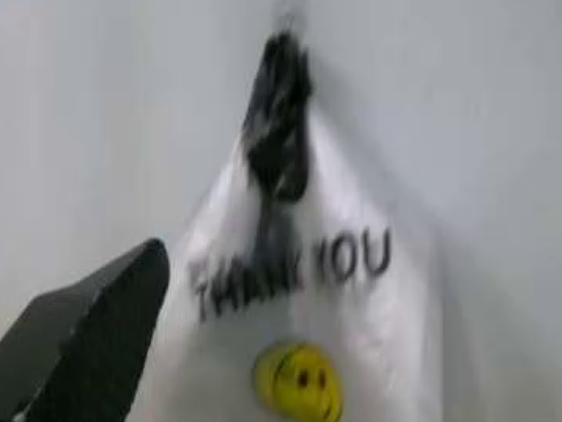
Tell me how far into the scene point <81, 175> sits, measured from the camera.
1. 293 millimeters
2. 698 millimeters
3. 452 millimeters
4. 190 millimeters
2
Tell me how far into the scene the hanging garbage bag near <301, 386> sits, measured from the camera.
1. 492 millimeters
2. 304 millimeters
1
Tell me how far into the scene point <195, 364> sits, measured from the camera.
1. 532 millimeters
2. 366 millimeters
1
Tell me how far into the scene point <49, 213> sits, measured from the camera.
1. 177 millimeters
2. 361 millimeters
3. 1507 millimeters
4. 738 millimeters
4
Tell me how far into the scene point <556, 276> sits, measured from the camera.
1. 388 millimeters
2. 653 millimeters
1
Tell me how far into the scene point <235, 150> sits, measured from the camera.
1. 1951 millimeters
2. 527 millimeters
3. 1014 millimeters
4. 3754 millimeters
2
